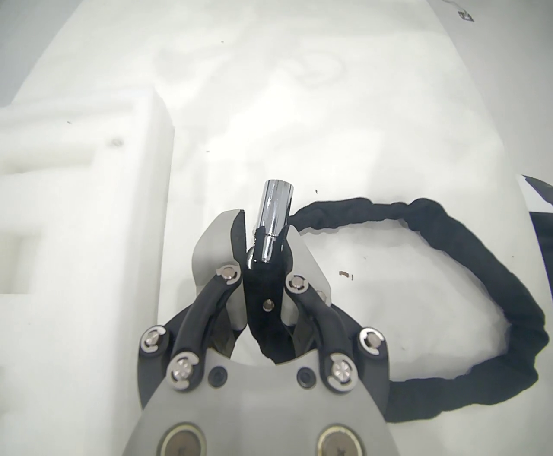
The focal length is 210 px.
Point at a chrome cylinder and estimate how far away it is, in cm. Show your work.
Location: (277, 206)
Opposite edges: (263, 261), (280, 180)
Size in pixels = sqrt((280 - 263)^2 + (261 - 180)^2) = 83 px
Real size: about 5.0 cm
Depth = focal length * real size / size in pixels = 210 * 5.0 / 83 = 12.7 cm
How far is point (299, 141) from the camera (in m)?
0.207
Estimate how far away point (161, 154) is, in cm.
18.0
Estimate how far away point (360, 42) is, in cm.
26.4
